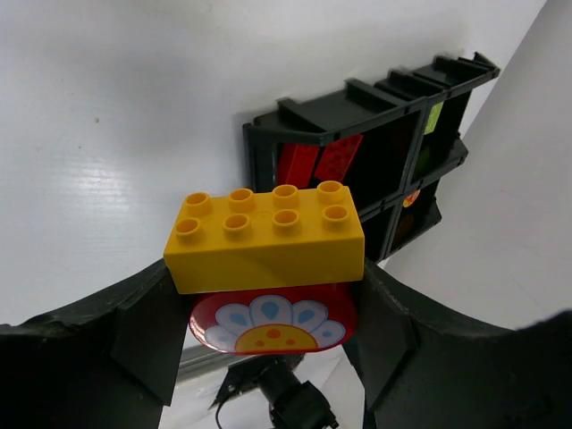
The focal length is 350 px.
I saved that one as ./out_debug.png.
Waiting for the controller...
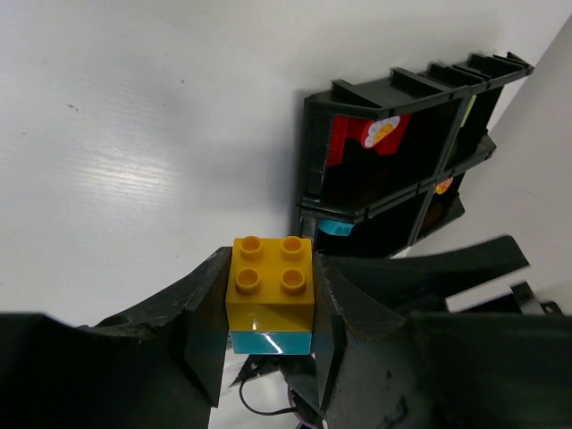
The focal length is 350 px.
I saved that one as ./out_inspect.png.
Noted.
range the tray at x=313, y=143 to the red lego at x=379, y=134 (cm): 10
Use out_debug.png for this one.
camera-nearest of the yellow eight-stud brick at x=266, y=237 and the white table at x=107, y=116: yellow eight-stud brick
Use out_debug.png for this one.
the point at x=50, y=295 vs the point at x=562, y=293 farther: point at x=562, y=293
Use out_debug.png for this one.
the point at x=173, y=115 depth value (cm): 27
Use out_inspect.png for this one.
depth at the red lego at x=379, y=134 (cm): 39
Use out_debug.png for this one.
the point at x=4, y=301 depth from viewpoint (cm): 27
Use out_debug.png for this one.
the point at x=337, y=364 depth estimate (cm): 88
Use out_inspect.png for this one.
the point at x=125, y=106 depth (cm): 25
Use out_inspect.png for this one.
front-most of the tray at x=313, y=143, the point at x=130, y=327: point at x=130, y=327
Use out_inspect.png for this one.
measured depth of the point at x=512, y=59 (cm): 46
